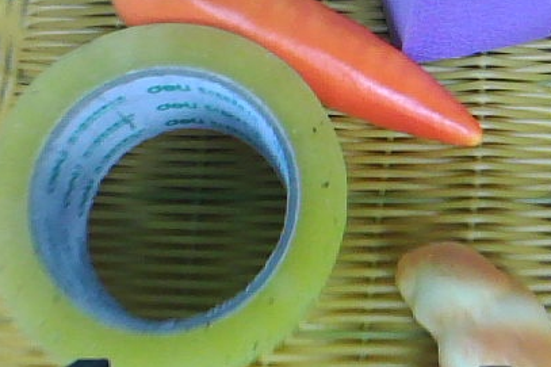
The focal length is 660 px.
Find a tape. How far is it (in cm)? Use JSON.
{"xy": [141, 81], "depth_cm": 21.7}
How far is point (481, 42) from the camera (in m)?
0.250
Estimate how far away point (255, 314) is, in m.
0.198
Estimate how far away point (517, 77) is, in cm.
25.9
